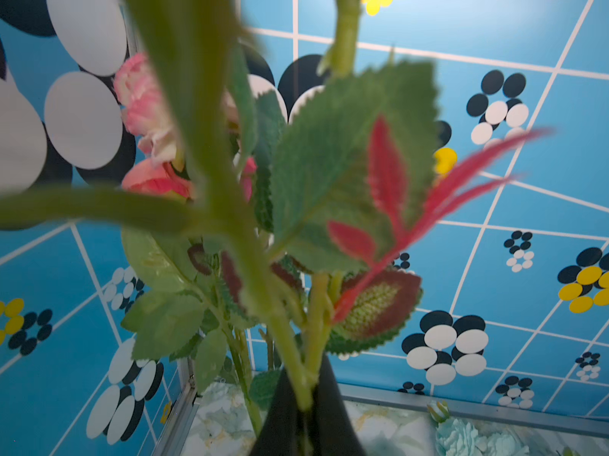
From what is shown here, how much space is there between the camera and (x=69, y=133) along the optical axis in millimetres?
206

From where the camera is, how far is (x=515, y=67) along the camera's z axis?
11.35 inches

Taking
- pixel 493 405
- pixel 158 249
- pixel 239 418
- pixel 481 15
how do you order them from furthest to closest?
1. pixel 493 405
2. pixel 239 418
3. pixel 481 15
4. pixel 158 249

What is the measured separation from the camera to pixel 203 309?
164 mm

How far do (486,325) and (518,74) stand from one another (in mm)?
375

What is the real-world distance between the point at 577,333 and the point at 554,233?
0.707ft

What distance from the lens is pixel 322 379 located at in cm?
7.7

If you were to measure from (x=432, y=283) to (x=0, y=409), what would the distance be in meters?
0.50

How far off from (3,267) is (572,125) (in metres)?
0.58

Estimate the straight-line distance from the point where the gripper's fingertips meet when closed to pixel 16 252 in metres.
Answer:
0.23

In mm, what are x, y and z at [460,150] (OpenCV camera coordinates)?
(204, -96, 332)

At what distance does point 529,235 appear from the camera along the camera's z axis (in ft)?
1.25

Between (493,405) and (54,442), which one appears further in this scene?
(493,405)

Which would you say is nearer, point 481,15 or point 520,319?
point 481,15

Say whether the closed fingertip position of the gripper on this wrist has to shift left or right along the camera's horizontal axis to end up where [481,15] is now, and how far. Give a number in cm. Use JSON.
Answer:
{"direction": "right", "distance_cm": 19.4}

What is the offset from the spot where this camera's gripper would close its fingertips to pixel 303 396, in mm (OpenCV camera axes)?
(0, -3, -27)

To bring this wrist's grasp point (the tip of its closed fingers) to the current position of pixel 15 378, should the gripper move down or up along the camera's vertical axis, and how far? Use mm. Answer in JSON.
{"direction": "down", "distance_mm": 62}

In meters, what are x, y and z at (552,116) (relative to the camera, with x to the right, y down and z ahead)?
(0.304, -0.129, 0.310)

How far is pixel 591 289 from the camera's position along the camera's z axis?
16.45 inches

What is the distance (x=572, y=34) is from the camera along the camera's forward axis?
27.3cm

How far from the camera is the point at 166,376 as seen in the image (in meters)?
0.44

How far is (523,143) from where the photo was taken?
32.4 centimetres

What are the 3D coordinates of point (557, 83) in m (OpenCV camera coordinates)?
(0.297, -0.160, 0.294)

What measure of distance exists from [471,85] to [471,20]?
63 millimetres

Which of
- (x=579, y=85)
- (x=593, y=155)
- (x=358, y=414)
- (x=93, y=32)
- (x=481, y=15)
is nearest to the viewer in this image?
(x=93, y=32)

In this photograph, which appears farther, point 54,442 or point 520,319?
point 520,319

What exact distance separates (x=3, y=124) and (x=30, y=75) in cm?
3.8
